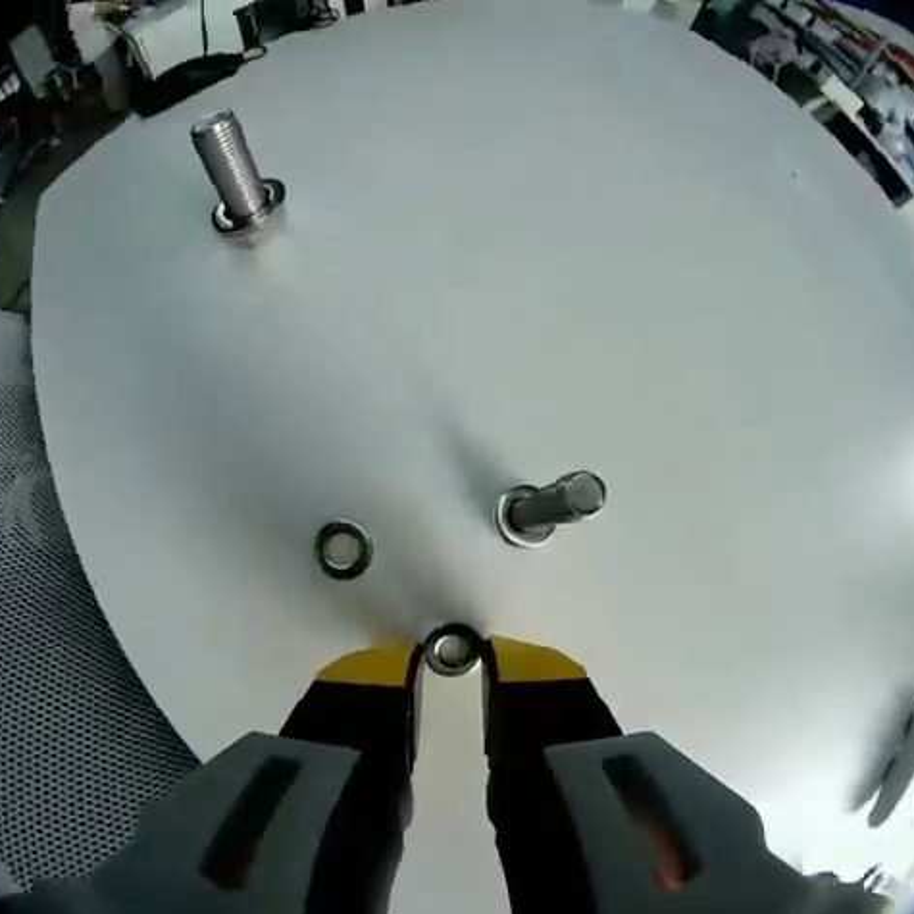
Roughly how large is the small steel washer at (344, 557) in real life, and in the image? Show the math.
Actual span ≈ 1.9 cm
Edges: (344, 520), (344, 580)
Apparent span = 580 - 520 = 60 px
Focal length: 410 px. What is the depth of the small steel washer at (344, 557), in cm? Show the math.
Distance from the camera = focal length · actual span / apparent span = 410 · 1.9 / 60 = 13.0 cm
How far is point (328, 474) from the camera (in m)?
0.13
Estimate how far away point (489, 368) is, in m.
0.14
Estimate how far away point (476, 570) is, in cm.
12.5
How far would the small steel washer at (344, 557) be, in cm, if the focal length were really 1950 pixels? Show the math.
Distance from the camera = focal length · actual span / apparent span = 1950 · 1.9 / 60 = 61.8 cm
